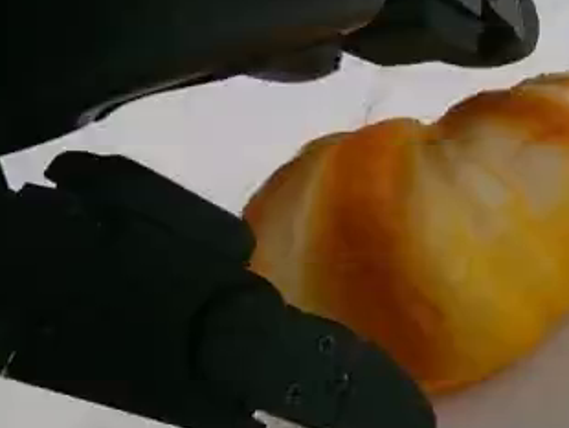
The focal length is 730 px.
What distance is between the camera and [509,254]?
0.148m

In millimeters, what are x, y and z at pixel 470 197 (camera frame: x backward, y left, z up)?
(-149, -39, 4)

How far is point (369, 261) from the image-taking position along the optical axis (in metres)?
0.149

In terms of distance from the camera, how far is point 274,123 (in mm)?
328

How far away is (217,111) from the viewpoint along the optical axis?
373mm

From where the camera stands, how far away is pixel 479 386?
0.532ft

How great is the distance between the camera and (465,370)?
0.151m

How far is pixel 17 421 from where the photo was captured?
0.248 metres

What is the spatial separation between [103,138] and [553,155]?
316 millimetres

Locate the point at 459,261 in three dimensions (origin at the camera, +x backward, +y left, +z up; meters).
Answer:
(-0.146, -0.036, -0.010)

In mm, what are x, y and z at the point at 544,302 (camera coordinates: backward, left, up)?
(-151, -56, -19)

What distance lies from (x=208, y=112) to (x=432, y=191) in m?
0.245

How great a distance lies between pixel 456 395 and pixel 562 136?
6.4 centimetres

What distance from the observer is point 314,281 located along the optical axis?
0.511 feet

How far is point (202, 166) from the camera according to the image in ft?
1.083

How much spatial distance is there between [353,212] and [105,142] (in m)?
0.295
